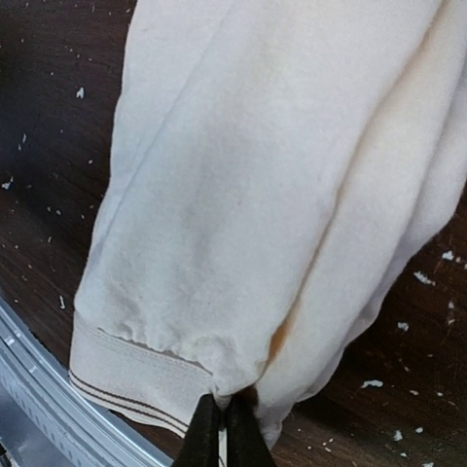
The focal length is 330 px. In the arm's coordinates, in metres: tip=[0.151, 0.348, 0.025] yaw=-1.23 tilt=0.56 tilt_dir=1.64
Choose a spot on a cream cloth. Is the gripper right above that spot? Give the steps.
Cream cloth: at (298, 138)
Where the gripper would land: (246, 381)
Error right in the picture ≈ 0.020 m
Error up in the picture ≈ 0.078 m
Picture right, in the arm's axes = (cos(yaw), sin(yaw)) = (cos(-1.23), sin(-1.23)) = (0.334, -0.942)
Picture up, in the arm's axes = (-sin(yaw), cos(yaw)) = (0.942, 0.334)
Move = error right × picture right + error up × picture up = 0.020 × (0.334, -0.942) + 0.078 × (0.942, 0.334) = (0.080, 0.007) m
Goal = tip + move = (0.151, 0.348) + (0.080, 0.007) = (0.231, 0.355) m
Distance to move = √(0.080² + 0.007²) = 0.080 m
Lined up (within 0.02 m)? 0.080 ≥ 0.02, so no
